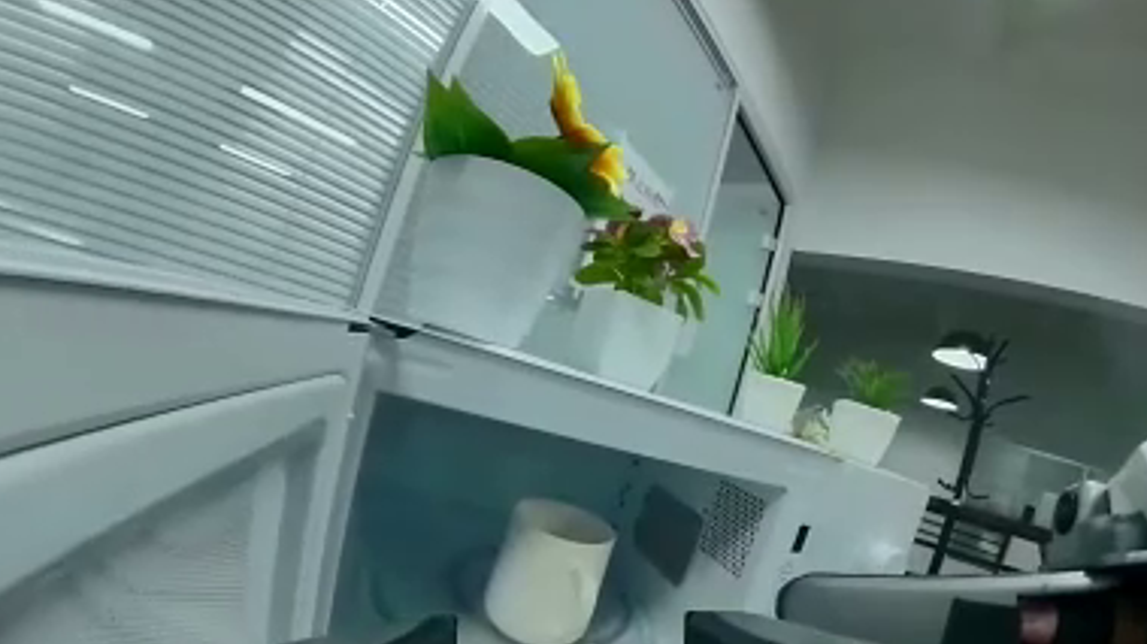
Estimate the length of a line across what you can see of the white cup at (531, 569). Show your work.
Actual size ~ 7.6 cm
Edge pixels: (496, 558), (597, 591)
Apparent size = sqrt((597 - 496)**2 + (591 - 558)**2) = 106 px
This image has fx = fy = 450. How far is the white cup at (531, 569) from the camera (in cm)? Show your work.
Distance = focal length * actual size / apparent size = 450 * 7.6 / 106 = 32.3 cm
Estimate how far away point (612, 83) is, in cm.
114.2
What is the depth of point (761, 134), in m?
1.93
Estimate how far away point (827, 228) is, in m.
2.42
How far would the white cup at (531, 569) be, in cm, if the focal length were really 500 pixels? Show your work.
Distance = focal length * actual size / apparent size = 500 * 7.6 / 106 = 35.8 cm
